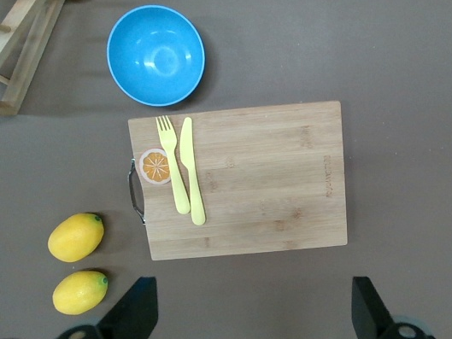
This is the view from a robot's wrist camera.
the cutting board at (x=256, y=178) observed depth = 0.528m
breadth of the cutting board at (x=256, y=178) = 0.323m
